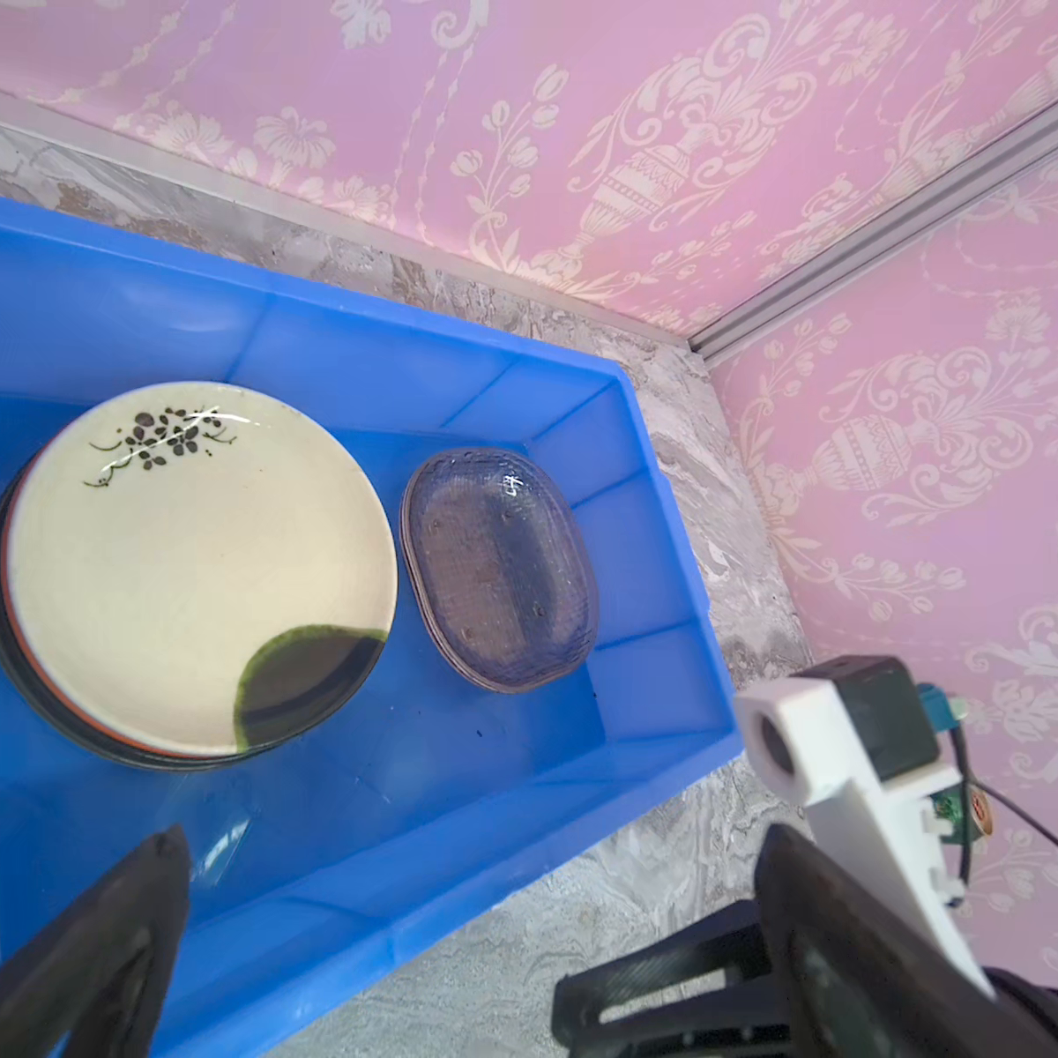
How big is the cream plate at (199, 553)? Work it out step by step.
True size ≈ 14.9 cm
Opposite edges: (198, 383), (198, 757)
Apparent size = 757 − 383 = 374 px
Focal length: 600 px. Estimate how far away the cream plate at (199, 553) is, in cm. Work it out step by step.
Depth = focal length × true size / apparent size = 600 × 14.9 / 374 = 23.9 cm
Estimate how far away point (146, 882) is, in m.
0.084
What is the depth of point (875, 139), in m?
0.536
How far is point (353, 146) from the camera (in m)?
0.405
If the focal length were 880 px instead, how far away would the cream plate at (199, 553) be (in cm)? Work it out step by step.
Depth = focal length × true size / apparent size = 880 × 14.9 / 374 = 35.1 cm
